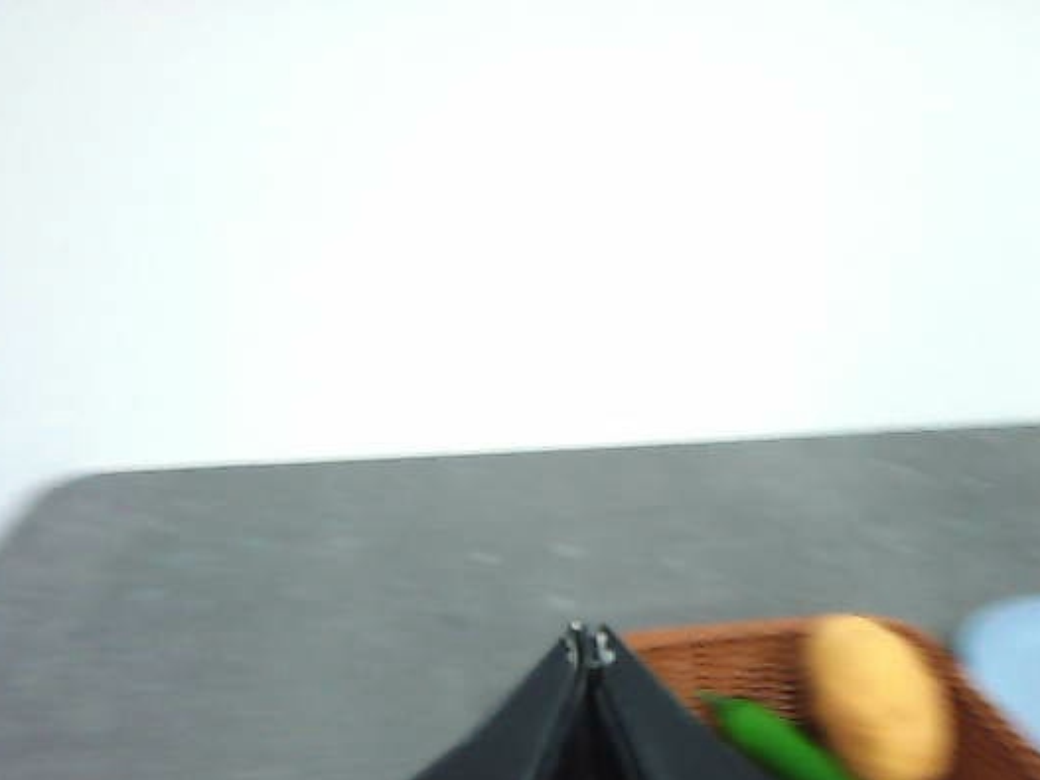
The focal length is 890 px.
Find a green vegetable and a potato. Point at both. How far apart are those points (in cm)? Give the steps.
Green vegetable: at (774, 741), depth ≈ 43.8 cm
Potato: at (879, 702), depth ≈ 42.7 cm
Difference across the image ≈ 5.2 cm
Depth difference = 43.8 − 42.7 = 1.1 cm
Total distance = √(difference across the image² + depth difference²) = √(5.2² + 1.1²) = 5.3 cm
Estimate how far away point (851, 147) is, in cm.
76.5
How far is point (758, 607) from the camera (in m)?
0.611
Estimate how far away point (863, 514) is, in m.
0.734
